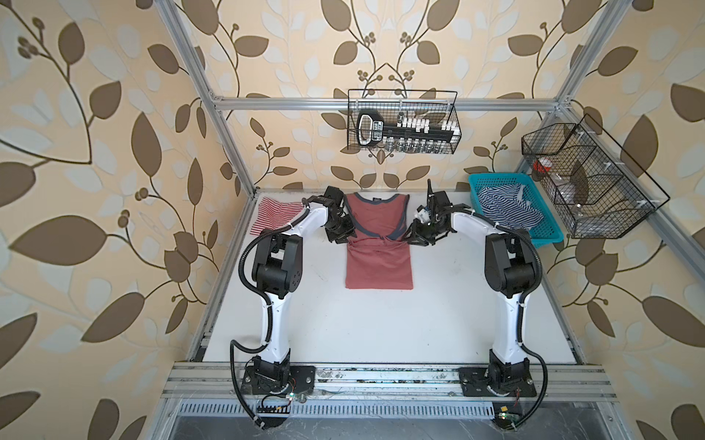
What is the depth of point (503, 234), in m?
0.61
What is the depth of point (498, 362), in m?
0.66
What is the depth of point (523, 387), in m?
0.74
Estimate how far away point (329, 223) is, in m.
0.84
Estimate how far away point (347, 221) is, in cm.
91.7
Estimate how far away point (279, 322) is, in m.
0.61
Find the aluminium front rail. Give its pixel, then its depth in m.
(212, 381), 0.770 m
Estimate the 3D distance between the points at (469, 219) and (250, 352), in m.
0.64
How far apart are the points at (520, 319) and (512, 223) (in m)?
0.57
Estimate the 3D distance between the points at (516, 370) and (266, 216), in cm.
95.3
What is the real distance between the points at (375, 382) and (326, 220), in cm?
47.9
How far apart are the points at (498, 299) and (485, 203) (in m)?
0.59
